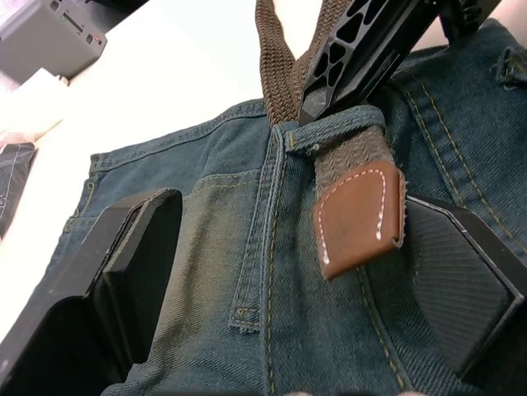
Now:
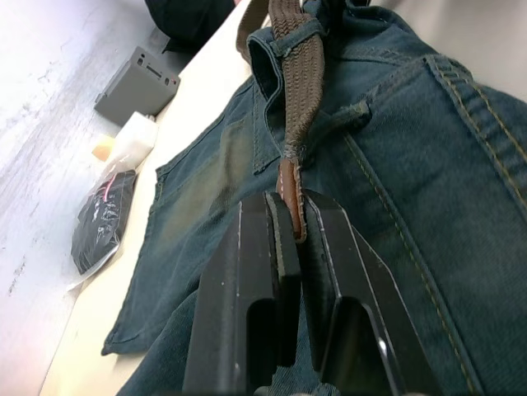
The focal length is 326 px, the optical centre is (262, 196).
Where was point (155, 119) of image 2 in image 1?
[68, 83]
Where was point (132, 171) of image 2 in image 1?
[30, 144]
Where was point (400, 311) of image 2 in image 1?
on the gripper
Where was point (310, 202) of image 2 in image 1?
on the gripper
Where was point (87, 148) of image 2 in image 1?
out of view
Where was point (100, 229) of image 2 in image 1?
out of view
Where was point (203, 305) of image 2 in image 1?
on the gripper
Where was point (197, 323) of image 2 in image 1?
on the gripper
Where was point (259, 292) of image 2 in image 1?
on the gripper
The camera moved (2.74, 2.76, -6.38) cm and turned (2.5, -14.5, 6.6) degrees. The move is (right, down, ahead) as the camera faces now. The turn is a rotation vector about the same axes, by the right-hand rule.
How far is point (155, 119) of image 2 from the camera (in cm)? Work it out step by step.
In image 1: (68, 83)
Lens distortion: small
With the camera's turn undone = (68, 83) rotated by (-2.5, 14.5, -6.6) degrees = (159, 126)
Parallax in y = 126 - 119 = 7 px, too small to triangulate
Estimated depth ≈ 72.9 cm
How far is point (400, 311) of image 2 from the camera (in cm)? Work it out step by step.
In image 1: it moves with the camera, so can't triangulate
Estimated depth ≈ 5.9 cm
